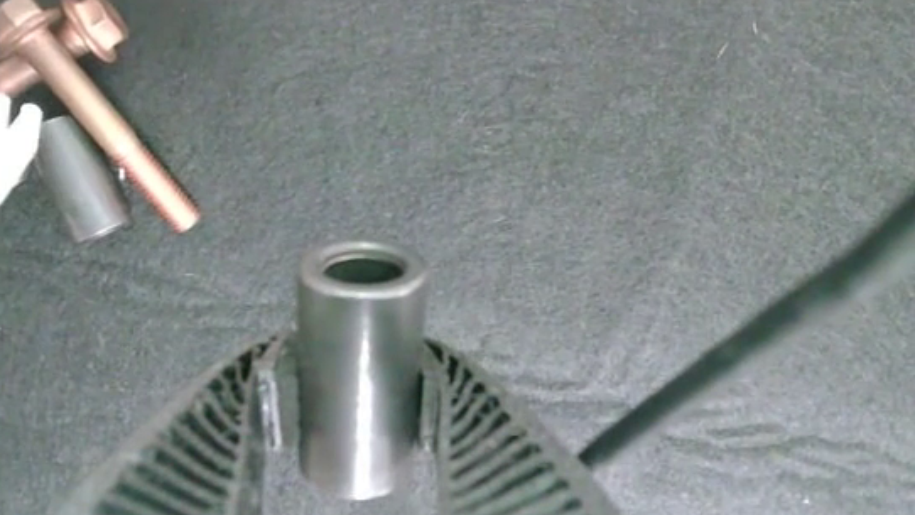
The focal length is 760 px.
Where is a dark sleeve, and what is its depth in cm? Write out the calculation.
Location: (363, 401)
Opposite edges: (299, 367), (419, 374)
Apparent size = sqrt((419 - 299)^2 + (374 - 367)^2) = 120 px
Physical size: about 1.8 cm
Distance from the camera = focal length * physical size / apparent size = 760 * 1.8 / 120 = 11.4 cm
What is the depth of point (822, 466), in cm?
24.8
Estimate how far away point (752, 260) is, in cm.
24.0
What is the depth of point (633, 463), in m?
0.245
